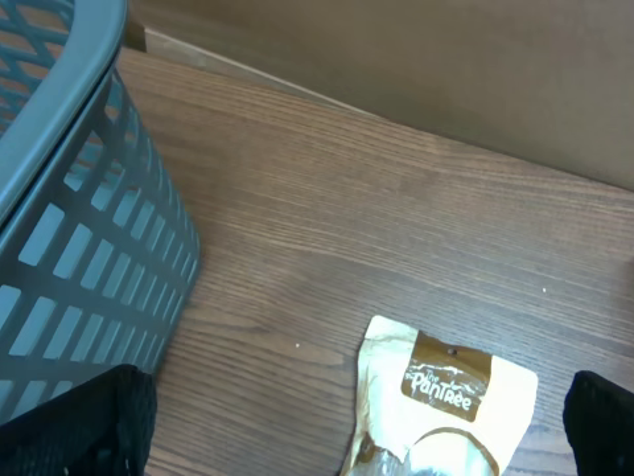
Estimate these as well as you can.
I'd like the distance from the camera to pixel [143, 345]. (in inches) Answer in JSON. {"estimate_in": 13}
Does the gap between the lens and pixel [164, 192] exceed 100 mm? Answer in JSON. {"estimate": true}
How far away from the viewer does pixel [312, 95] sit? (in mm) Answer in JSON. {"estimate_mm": 509}
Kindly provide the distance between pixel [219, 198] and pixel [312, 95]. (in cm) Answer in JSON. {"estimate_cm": 17}
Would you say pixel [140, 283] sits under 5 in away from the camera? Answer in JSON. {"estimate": false}
